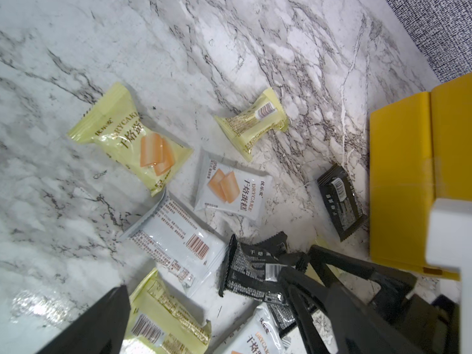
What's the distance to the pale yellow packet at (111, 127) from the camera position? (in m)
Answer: 0.155 m
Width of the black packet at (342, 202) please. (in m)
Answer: 0.038 m
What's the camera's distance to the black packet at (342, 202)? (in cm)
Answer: 25.6 cm
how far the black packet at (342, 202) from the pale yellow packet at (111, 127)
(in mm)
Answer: 253 mm
